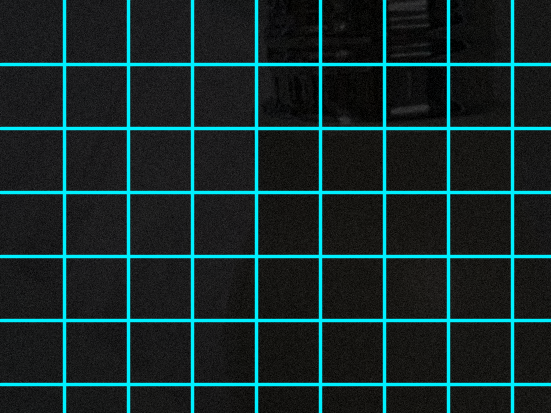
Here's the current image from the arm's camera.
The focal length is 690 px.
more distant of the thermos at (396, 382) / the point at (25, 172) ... The point at (25, 172).
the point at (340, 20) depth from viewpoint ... 112 millimetres.
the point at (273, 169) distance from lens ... 120 millimetres.
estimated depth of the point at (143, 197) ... 694 millimetres.
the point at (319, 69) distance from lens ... 114 millimetres.
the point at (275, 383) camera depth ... 119 millimetres.
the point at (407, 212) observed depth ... 110 millimetres.
